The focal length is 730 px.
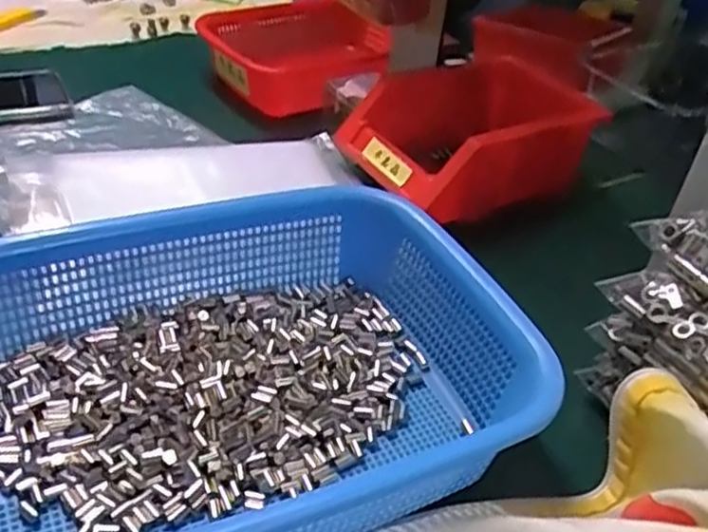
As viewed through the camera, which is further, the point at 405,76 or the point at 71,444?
the point at 405,76

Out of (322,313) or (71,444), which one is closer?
(71,444)

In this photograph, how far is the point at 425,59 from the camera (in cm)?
62.9

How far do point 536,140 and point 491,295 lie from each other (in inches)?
7.95

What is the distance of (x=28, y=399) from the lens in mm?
376

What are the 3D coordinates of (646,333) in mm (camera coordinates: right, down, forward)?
(155, 36, 386)

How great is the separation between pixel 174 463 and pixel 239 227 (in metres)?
0.15

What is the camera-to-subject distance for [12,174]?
0.55 meters

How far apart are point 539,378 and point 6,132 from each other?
485 mm

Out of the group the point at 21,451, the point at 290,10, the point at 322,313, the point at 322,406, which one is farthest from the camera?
the point at 290,10

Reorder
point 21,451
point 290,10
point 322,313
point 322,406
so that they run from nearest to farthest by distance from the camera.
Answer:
point 21,451
point 322,406
point 322,313
point 290,10

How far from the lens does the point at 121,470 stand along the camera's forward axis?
34.8 cm

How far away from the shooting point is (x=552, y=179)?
0.59 meters

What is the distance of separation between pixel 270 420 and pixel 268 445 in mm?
15

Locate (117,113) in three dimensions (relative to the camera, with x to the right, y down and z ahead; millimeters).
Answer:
(-216, -139, 669)

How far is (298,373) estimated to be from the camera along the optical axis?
0.41 m

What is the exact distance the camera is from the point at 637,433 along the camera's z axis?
0.35 m

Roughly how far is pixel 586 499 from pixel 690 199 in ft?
0.57

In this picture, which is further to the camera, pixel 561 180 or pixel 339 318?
pixel 561 180

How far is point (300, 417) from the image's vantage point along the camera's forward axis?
0.39m

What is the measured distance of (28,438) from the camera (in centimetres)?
36.2

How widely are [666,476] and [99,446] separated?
0.890ft

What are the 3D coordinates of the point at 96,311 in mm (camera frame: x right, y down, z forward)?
(-147, 26, 417)
